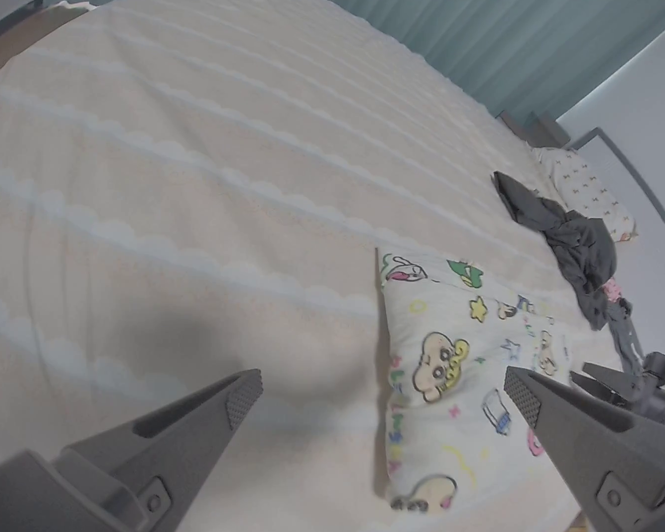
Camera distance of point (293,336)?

162 mm

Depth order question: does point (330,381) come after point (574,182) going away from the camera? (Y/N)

N

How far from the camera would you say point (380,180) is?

279 mm

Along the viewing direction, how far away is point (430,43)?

976 mm

